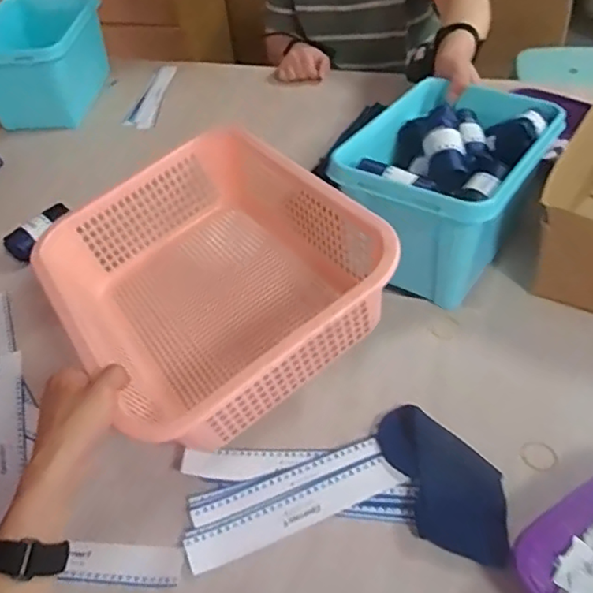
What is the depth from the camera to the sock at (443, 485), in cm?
56.3
